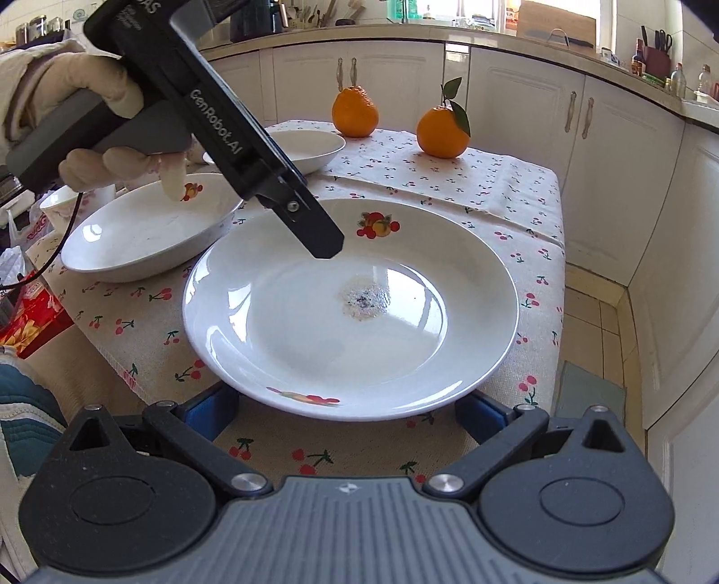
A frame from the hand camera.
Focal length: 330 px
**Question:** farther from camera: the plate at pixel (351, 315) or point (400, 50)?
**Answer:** Looks like point (400, 50).

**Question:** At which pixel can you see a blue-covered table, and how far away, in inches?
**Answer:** I can't tell, because I don't see any blue-covered table.

